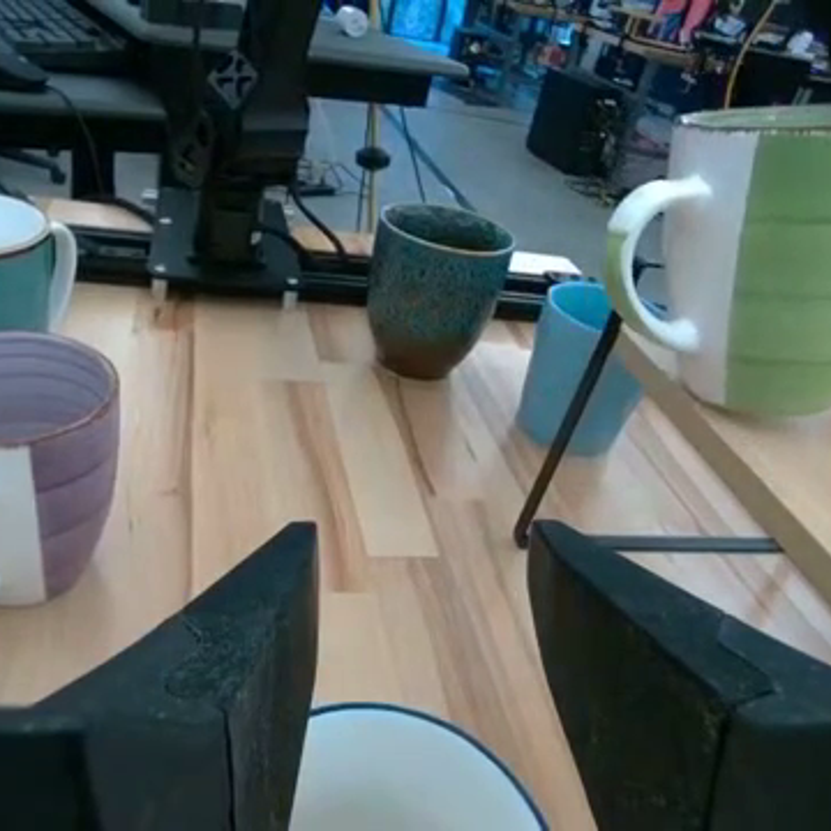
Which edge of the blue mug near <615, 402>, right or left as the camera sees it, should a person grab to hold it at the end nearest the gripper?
left

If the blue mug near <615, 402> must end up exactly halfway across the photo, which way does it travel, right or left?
left

